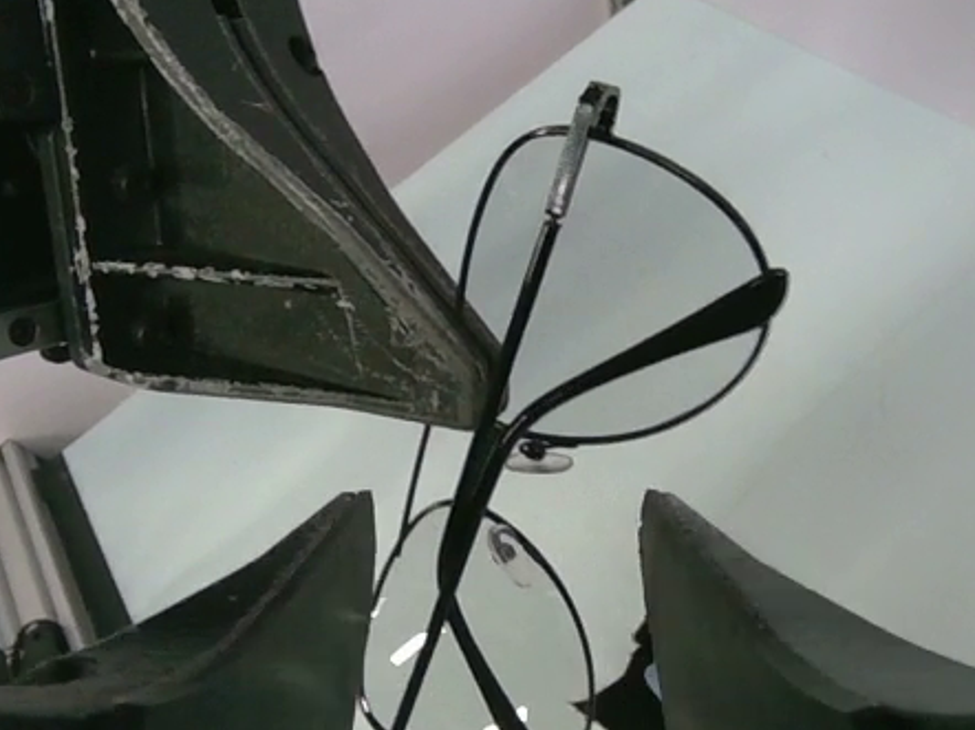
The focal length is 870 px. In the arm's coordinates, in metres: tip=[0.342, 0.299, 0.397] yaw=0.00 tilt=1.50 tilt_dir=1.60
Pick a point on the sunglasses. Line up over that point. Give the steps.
Sunglasses: pixel (470, 647)
Where the gripper would land: (534, 548)
Offset right in the picture ≈ -0.014 m
Offset up in the picture ≈ -0.016 m
Picture right, in the arm's axes = (cos(yaw), sin(yaw)) = (cos(0.00), sin(0.00)) = (1.000, 0.000)
Picture up, in the arm's axes = (-sin(yaw), cos(yaw)) = (0.000, 1.000)
Move = offset right * picture right + offset up * picture up = -0.014 * (1.000, 0.000) + (-0.016) * (0.000, 1.000) = (-0.014, -0.016) m
New position = tip + move = (0.342, 0.299) + (-0.014, -0.016) = (0.328, 0.283) m
Length of the move = sqrt((-0.014)^2 + (-0.016)^2) = 0.021 m
Lined up before the move (within 0.02 m)? 0.021 >= 0.02, so no
